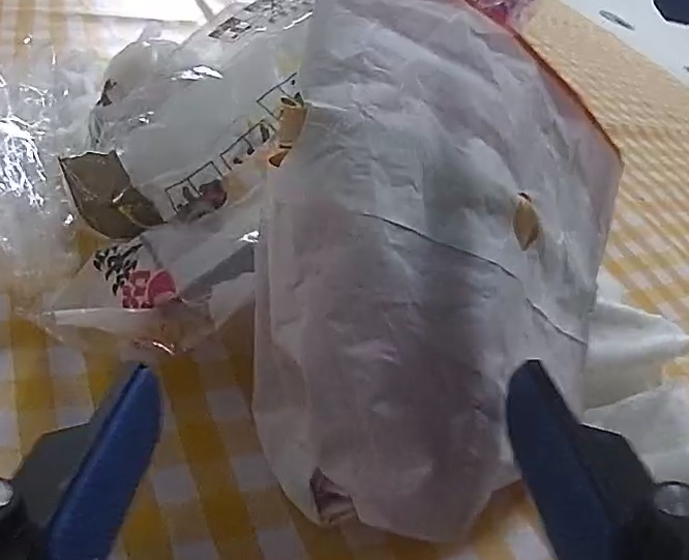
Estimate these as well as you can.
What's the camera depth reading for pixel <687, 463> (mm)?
201 millimeters or so.

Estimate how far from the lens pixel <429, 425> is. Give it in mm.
About 135 millimeters.

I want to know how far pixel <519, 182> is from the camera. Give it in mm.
It's roughly 159 millimeters from the lens.

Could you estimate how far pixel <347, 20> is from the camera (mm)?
133 millimeters, roughly.

